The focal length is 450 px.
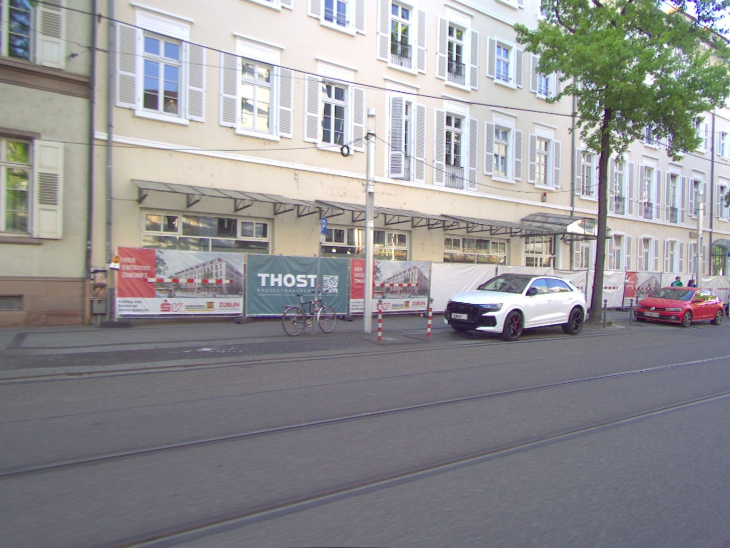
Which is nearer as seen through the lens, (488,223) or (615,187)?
(488,223)

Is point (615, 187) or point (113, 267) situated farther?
point (615, 187)

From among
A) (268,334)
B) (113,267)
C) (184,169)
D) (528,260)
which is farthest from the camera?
(528,260)

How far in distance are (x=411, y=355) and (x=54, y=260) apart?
925cm

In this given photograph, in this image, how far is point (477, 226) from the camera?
1931 cm

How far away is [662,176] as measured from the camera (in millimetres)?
27918

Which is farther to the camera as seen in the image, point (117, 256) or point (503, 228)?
point (503, 228)

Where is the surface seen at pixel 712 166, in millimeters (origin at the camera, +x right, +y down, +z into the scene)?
(23377, -6919, 31687)

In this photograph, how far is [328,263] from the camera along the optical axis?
14612 mm

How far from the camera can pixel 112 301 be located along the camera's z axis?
11293mm

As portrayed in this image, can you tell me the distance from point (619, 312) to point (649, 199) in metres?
10.3

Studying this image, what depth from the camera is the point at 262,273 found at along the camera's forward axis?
13519 mm

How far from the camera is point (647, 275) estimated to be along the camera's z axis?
2550 centimetres

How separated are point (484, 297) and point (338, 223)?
5993 mm

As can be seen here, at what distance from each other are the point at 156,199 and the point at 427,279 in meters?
9.63

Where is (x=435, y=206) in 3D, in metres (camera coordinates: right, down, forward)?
(2.79, -2.57, 18.09)

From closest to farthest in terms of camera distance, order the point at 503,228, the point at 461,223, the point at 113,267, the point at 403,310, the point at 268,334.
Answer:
the point at 268,334 < the point at 113,267 < the point at 403,310 < the point at 461,223 < the point at 503,228

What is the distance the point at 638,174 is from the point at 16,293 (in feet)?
96.3

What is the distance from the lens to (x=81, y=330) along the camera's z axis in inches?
397

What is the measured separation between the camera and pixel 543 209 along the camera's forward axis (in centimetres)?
2150

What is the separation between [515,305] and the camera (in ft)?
40.9

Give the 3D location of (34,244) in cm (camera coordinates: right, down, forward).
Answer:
(-826, -71, 1079)

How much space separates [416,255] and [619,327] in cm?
715
